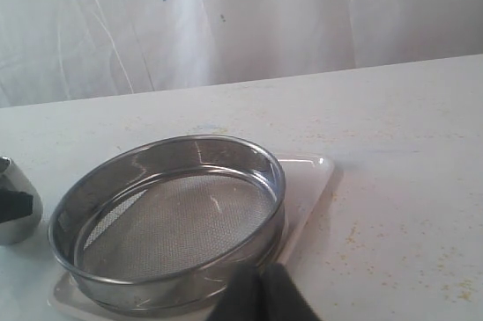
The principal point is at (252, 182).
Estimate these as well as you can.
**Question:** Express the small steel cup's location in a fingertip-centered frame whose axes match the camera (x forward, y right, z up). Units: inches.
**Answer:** (12.4, -9.8, 1.8)

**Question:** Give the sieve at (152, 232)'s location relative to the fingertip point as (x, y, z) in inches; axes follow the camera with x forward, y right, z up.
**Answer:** (12.0, -3.9, -0.6)

